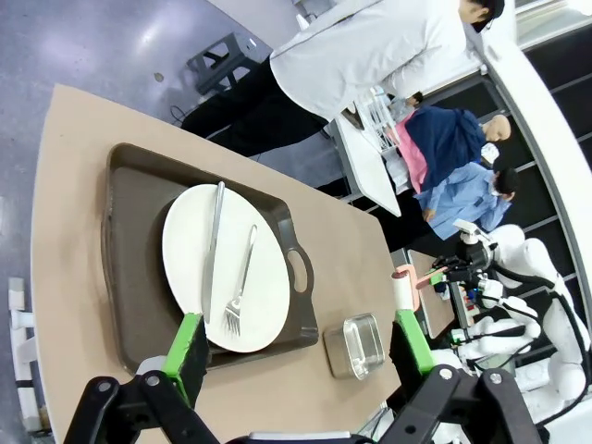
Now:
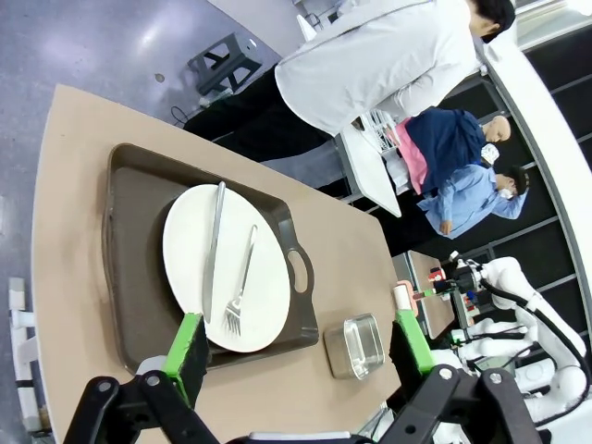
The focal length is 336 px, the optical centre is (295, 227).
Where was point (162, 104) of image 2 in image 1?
[161, 104]
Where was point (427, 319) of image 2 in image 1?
[427, 319]
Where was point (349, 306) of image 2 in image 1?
[348, 306]
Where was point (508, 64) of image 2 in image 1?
[508, 63]
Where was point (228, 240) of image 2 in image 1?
[228, 239]
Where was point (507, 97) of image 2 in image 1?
[507, 96]
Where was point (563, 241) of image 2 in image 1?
[563, 240]
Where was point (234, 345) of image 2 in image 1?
[234, 345]
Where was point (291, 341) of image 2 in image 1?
[291, 341]
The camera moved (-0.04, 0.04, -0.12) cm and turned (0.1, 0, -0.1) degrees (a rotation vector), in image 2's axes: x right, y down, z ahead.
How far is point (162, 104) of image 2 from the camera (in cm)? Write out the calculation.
Same point in image 1: (161, 104)
Lens distortion: too large to triangulate
Depth ≈ 168.4 cm
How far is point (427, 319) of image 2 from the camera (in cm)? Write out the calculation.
Same point in image 1: (427, 319)
Lens distortion: too large to triangulate
Depth ≈ 190.0 cm
